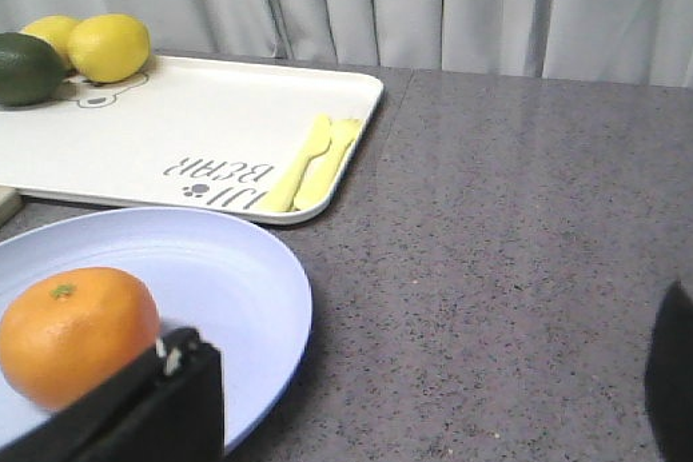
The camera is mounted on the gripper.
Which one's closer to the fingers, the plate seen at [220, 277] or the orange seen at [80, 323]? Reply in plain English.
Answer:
the orange
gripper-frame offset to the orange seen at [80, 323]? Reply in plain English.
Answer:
Move 16.3 cm left, 9.9 cm down and 17.3 cm forward.
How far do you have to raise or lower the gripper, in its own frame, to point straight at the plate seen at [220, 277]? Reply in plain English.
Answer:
In the gripper's own frame, the vertical correction needed to align with the plate seen at [220, 277] is 13.1 cm down.
